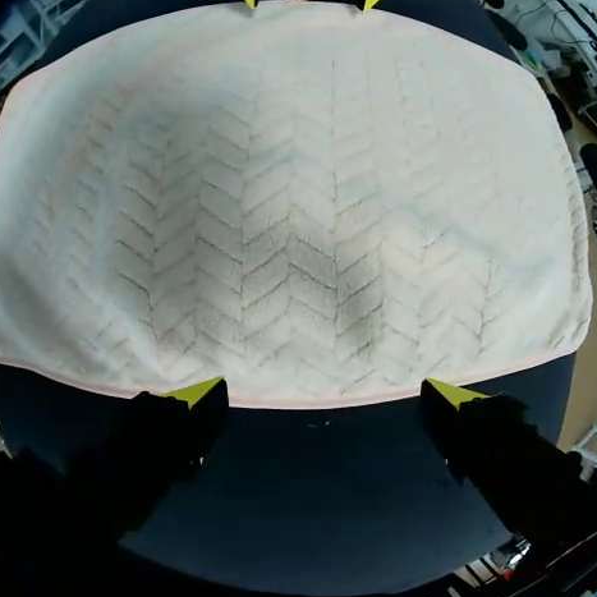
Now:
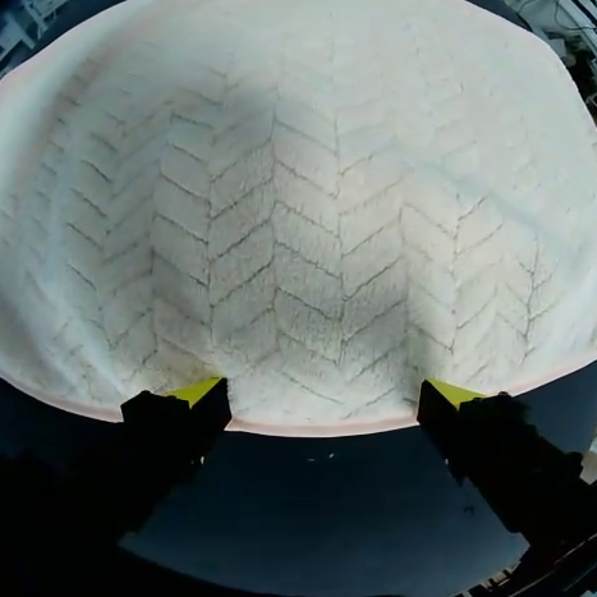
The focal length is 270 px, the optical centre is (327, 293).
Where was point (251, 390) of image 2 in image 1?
[272, 370]
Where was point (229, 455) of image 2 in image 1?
[249, 424]
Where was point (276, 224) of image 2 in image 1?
[290, 251]
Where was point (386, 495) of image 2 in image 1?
[370, 461]
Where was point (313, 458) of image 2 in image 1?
[315, 425]
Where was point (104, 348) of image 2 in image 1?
[151, 341]
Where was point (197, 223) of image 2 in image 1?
[233, 247]
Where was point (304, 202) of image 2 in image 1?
[311, 236]
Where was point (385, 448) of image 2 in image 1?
[368, 418]
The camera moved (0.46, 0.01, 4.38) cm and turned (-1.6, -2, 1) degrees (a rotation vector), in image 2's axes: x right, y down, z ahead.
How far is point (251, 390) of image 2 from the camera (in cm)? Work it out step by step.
Match in image 1: (272, 370)
Lens distortion: too large to triangulate
Depth ≈ 9.6 cm
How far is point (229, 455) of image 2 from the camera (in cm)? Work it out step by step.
Match in image 1: (249, 424)
Lens distortion: too large to triangulate
Depth ≈ 10.0 cm
